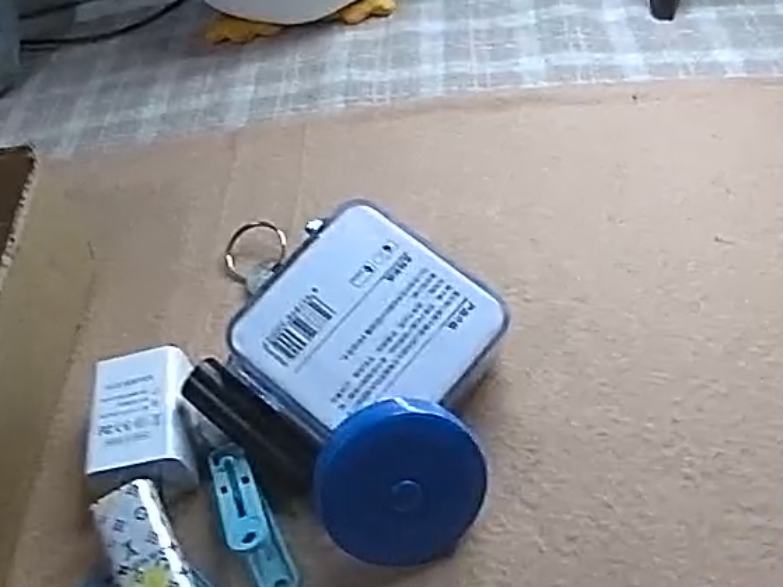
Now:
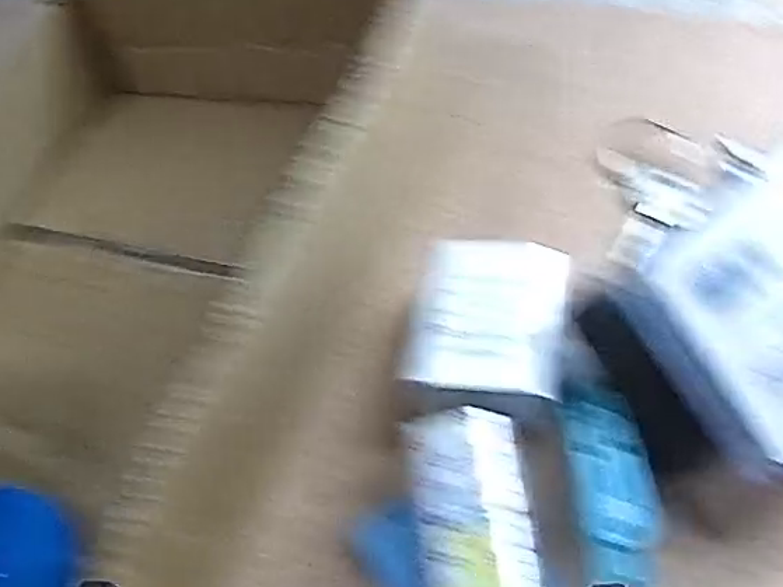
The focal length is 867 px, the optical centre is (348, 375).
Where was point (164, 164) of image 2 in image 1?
out of view
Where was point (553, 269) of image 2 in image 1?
[172, 361]
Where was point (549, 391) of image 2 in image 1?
[181, 453]
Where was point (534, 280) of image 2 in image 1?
[161, 374]
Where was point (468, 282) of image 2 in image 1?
[118, 388]
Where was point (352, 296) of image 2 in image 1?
[43, 420]
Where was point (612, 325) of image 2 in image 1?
[222, 390]
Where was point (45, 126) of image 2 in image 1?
out of view
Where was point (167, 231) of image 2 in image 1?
out of view
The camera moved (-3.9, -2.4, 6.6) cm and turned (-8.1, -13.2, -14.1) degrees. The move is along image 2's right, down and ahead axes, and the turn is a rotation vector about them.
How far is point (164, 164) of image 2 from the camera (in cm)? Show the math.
In image 1: out of view, so can't triangulate
Depth by eye ≈ 32.4 cm
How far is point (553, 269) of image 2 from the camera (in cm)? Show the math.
In image 1: (172, 361)
Lens distortion: small
Corrected for the turn = (172, 361) rotated by (8.1, 13.2, 14.1) degrees = (395, 221)
Parallax in x = 395 − 553 = -158 px
Pixels from centre = 395 − 348 = 47 px
Depth = (focal length × move right − pixels from centre × move ahead) / parallax = (867 × (-3.9) − 47 × 6.6) / (-158) = (-3381.3 − 310.2) / (-158) = -3691.5 / (-158) = 23.4 cm
